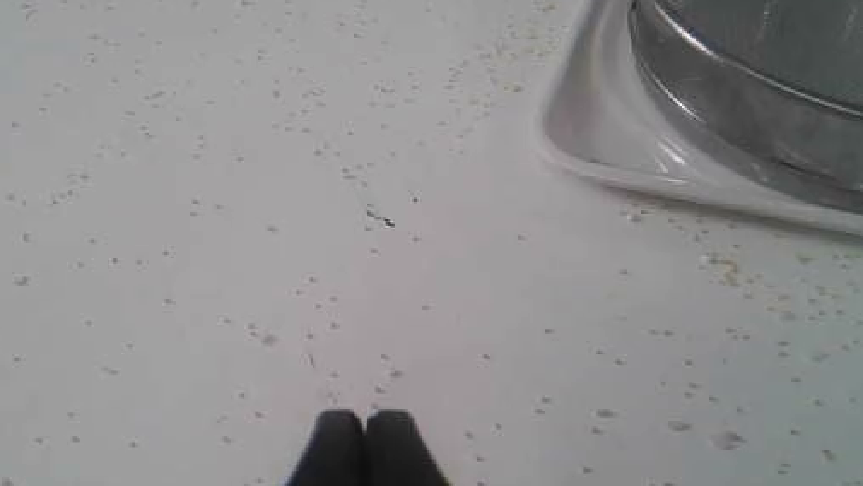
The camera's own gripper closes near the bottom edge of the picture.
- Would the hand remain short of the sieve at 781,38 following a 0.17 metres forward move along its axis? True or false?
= true
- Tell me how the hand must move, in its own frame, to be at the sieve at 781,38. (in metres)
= right: 0.177, up: 0.029 and forward: 0.260
